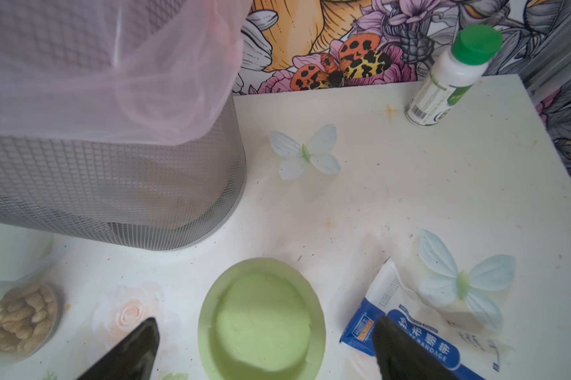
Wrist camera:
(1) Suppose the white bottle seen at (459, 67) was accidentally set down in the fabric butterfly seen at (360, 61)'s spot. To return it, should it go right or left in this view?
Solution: right
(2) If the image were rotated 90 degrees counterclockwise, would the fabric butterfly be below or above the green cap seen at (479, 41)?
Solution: below
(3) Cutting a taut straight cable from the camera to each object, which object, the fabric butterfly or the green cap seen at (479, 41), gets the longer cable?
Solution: the fabric butterfly
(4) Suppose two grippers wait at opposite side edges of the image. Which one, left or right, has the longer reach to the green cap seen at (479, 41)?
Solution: left
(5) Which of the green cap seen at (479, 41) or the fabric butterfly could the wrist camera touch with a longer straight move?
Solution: the fabric butterfly
